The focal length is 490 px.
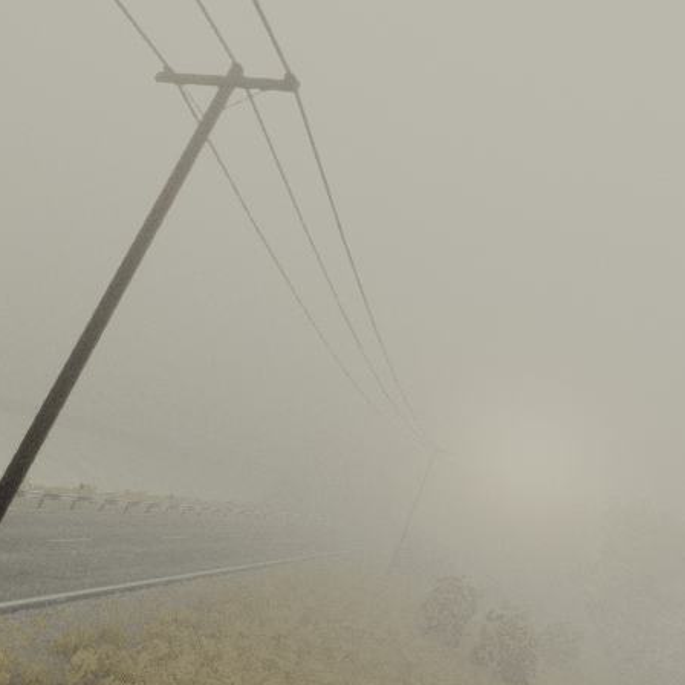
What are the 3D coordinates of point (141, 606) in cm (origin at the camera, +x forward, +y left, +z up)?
(1661, 696, -916)

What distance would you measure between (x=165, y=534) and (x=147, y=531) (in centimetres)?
116

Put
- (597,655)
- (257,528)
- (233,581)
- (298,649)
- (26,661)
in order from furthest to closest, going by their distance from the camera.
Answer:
(597,655) → (257,528) → (233,581) → (298,649) → (26,661)

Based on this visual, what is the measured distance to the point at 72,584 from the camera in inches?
618

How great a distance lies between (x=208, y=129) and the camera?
8163 millimetres

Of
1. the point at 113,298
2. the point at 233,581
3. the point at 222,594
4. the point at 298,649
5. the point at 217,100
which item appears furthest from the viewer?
the point at 233,581

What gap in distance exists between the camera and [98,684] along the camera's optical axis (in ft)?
37.4

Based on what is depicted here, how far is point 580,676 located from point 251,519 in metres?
27.7

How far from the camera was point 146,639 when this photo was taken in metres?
14.2

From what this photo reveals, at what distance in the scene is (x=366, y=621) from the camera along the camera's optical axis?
973 inches

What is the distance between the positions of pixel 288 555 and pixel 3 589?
2231cm

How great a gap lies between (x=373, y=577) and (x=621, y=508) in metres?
20.8

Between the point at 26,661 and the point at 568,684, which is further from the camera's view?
the point at 568,684

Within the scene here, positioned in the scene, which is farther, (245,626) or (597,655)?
(597,655)

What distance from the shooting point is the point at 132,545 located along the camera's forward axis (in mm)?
21916

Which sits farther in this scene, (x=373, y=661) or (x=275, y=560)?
(x=275, y=560)
